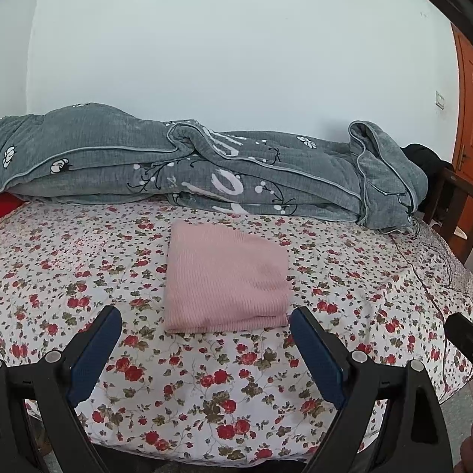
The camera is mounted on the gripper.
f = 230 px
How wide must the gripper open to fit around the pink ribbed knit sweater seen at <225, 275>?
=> The pink ribbed knit sweater seen at <225, 275>: about 18.5cm.
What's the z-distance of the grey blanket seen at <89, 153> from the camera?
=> Somewhere near 56.1cm.
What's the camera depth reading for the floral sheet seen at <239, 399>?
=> Maybe 24.1cm.
